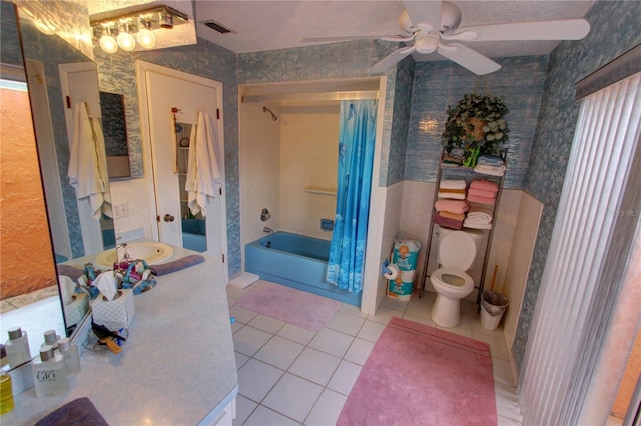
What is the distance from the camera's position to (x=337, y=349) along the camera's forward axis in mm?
2449

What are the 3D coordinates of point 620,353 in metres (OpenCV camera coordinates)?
(1.15, 0.54, 1.14)

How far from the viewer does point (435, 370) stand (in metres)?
2.27

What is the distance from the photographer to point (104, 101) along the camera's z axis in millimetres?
2002

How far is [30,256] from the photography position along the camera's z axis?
0.85 m

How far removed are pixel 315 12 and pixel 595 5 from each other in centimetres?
162

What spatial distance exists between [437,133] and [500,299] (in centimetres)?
180

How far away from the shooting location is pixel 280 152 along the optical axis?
3.96 metres

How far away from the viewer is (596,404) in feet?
4.02

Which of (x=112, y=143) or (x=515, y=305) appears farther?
(x=515, y=305)

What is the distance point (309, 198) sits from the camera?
394cm

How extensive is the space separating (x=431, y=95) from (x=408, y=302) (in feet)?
7.28

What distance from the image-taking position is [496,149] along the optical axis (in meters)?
2.72

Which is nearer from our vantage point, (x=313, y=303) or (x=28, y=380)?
(x=28, y=380)

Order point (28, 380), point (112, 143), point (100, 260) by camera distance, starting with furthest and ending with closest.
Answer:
1. point (112, 143)
2. point (100, 260)
3. point (28, 380)

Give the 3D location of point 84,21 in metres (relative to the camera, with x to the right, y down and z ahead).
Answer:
(-0.91, -0.74, 1.15)

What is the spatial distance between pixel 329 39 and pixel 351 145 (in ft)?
4.75

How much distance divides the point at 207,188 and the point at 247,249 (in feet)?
3.49

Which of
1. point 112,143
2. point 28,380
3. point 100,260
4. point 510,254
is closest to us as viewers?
point 28,380

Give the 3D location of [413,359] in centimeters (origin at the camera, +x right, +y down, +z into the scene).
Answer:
(74, 117, 238)

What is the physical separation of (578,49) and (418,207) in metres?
1.87

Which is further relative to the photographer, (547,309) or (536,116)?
(536,116)

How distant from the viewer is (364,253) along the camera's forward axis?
2979 millimetres
